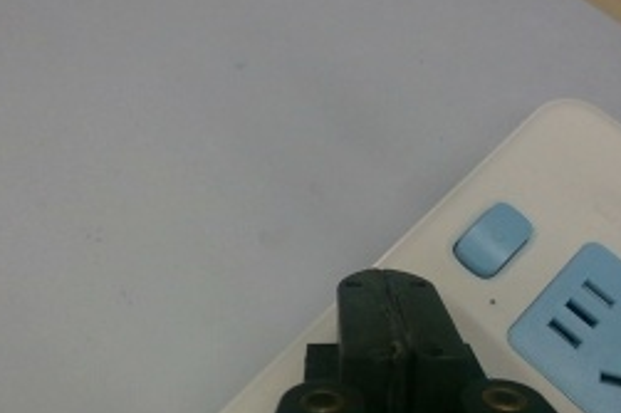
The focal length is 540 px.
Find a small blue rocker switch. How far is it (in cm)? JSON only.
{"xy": [493, 238], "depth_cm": 12.0}
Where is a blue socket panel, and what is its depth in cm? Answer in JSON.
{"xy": [609, 342], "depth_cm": 11.3}
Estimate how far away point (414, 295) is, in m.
0.09
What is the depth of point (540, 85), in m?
0.18
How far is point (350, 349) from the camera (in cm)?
7.7
